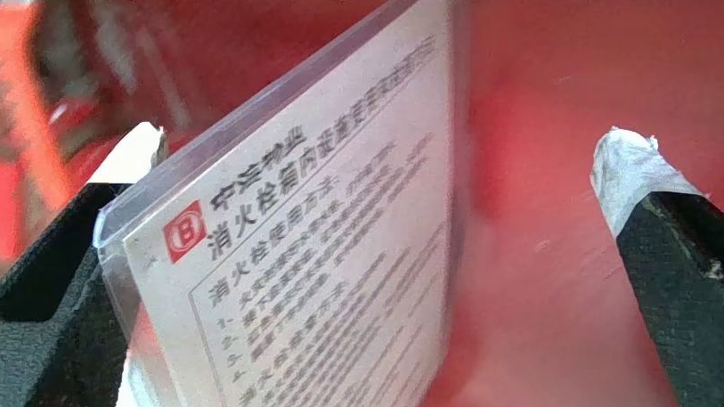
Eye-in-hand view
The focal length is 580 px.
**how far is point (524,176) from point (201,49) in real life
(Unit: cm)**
18.0

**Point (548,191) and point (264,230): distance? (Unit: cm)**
16.4

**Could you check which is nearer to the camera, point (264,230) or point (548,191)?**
point (264,230)

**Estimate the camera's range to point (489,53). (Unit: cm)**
21.9

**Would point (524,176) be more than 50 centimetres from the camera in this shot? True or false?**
false

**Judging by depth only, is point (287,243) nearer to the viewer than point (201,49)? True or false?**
true

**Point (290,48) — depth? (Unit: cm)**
27.1

